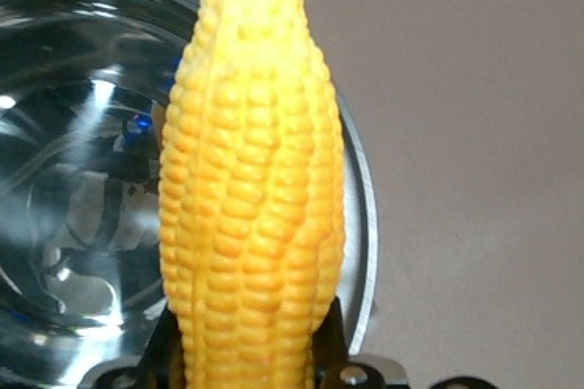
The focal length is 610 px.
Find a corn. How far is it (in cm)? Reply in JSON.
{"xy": [250, 190], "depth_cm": 13.0}
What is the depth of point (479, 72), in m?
0.39
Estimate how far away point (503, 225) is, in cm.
39.2
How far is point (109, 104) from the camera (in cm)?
29.2
